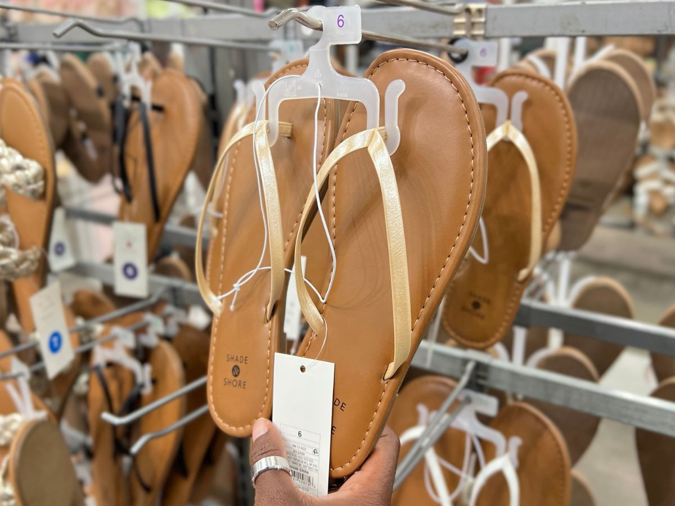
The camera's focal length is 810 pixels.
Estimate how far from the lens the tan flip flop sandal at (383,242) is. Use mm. about 460 mm
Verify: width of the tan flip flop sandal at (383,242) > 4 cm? yes
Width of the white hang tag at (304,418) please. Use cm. about 3.4 cm
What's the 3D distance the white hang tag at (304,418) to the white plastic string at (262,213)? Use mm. about 132 mm
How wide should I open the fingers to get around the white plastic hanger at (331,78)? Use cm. about 8.4 cm
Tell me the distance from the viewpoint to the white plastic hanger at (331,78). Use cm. about 44.7 cm
